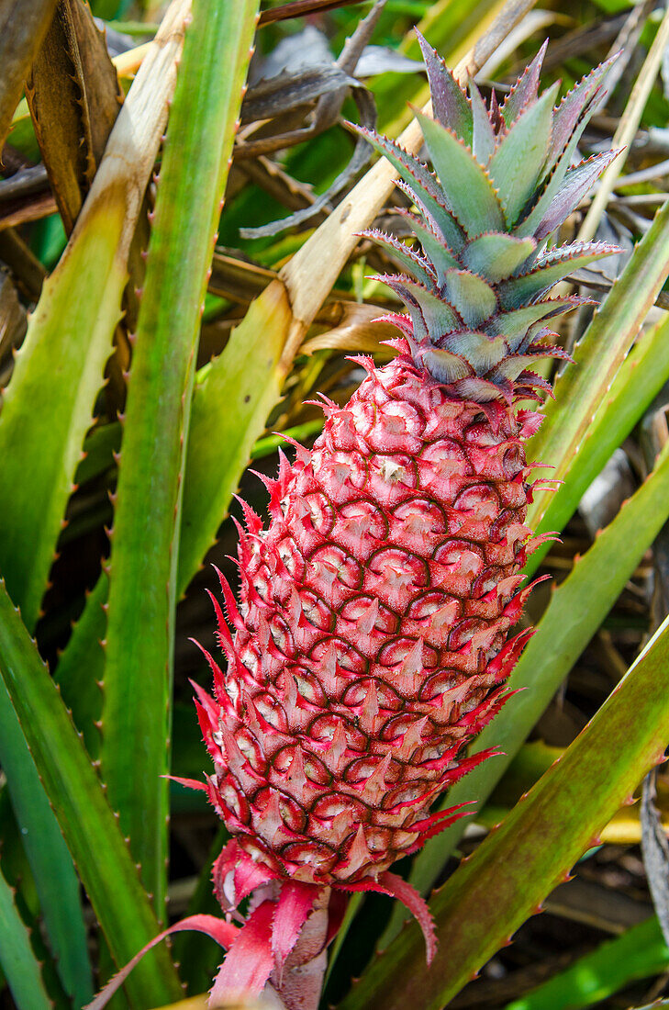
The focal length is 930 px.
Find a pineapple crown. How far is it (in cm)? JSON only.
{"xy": [489, 230], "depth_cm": 28.7}
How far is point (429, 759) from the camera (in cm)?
29.5
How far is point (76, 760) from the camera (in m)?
0.315
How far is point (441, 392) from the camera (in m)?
0.284
